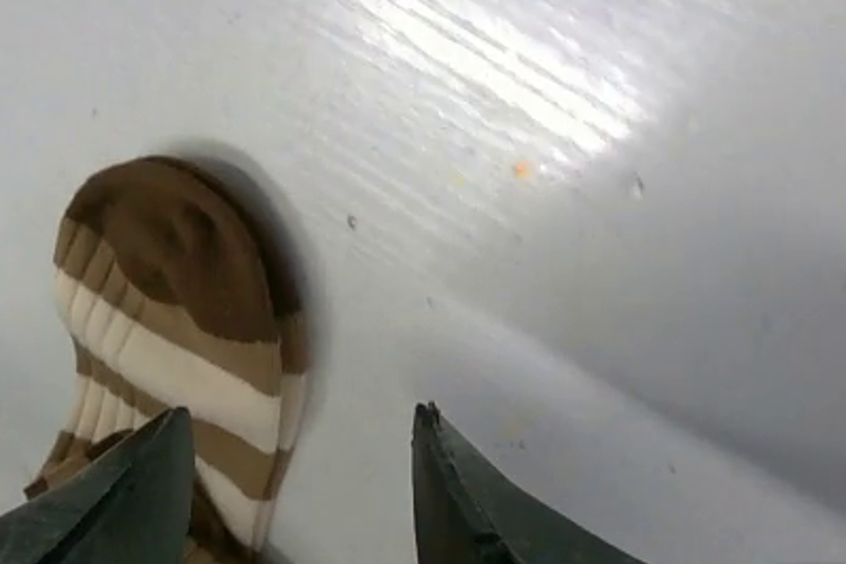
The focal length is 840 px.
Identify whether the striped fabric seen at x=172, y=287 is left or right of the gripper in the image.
left
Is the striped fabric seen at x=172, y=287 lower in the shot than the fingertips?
no
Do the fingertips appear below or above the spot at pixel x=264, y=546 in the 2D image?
above
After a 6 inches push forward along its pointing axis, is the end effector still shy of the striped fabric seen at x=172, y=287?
no
